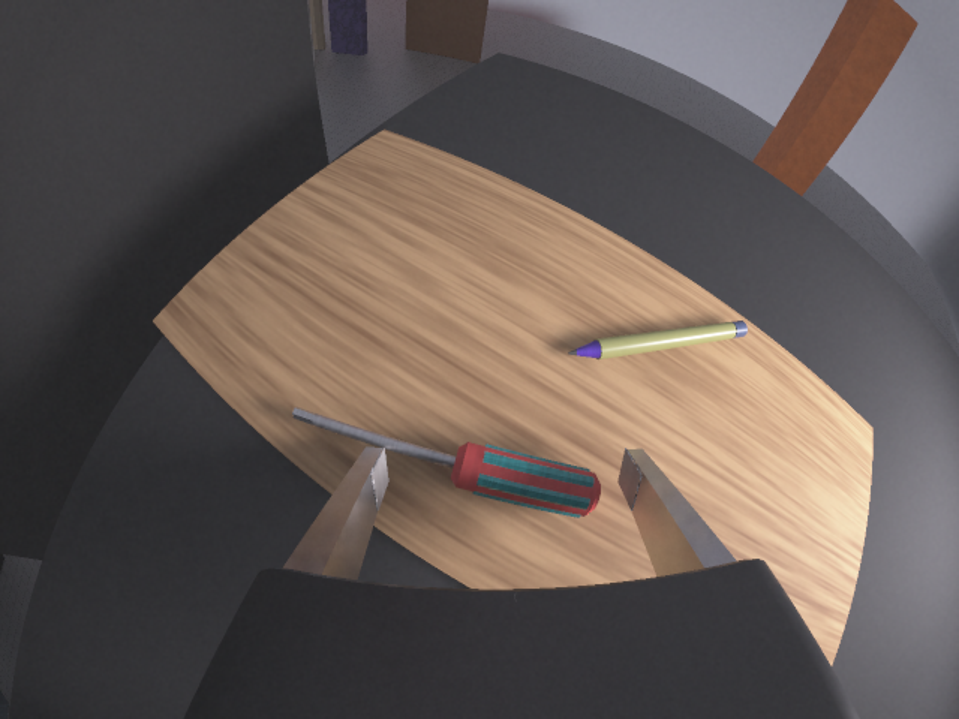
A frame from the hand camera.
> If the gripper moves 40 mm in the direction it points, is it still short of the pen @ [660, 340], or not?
yes
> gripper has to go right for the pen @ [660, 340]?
yes
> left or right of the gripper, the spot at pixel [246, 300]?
left
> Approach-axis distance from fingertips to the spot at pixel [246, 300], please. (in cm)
5 cm
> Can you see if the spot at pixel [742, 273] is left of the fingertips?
no
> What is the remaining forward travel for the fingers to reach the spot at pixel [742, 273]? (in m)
0.13 m
